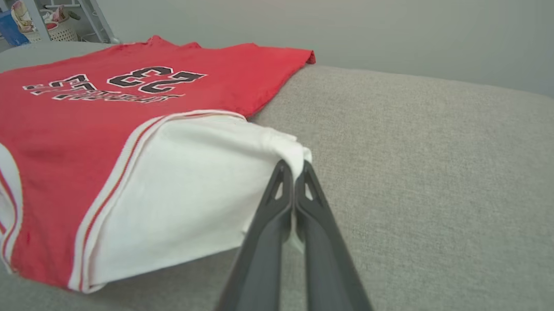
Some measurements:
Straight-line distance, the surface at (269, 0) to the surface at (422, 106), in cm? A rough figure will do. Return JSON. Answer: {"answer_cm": 39}
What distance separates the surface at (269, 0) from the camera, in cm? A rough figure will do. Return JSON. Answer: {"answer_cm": 51}
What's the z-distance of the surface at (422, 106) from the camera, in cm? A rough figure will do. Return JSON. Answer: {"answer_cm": 29}
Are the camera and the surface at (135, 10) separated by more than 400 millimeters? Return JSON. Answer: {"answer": true}
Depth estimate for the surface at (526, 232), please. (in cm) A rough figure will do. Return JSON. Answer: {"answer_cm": 18}
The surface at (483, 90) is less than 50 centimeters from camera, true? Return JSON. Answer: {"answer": true}
